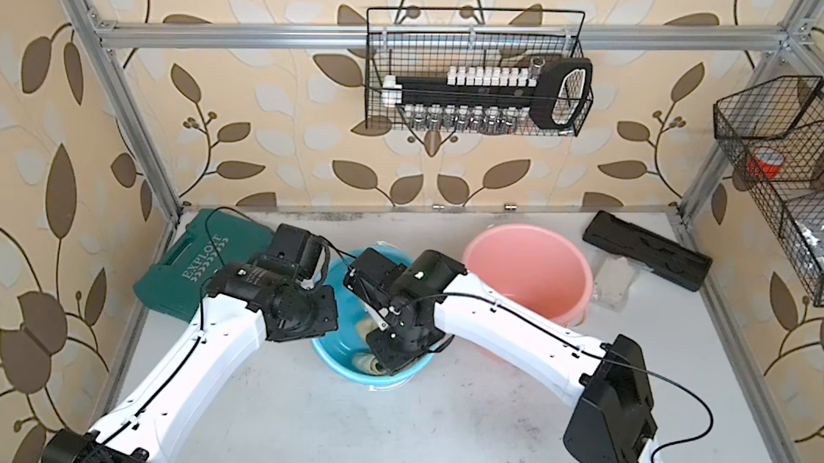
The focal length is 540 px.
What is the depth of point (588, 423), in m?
0.519
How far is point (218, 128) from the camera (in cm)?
110.6
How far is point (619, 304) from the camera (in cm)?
104.6
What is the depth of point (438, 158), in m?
1.159
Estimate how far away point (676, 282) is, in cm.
108.4
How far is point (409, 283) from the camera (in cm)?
61.8
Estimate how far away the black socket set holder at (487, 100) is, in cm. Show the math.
Edge pixels: (487, 67), (487, 132)
Real size ≈ 10.7 cm
Apparent size = 132 − 67 = 65 px
Depth = focal length × real size / apparent size = 540 × 10.7 / 65 = 88.9 cm
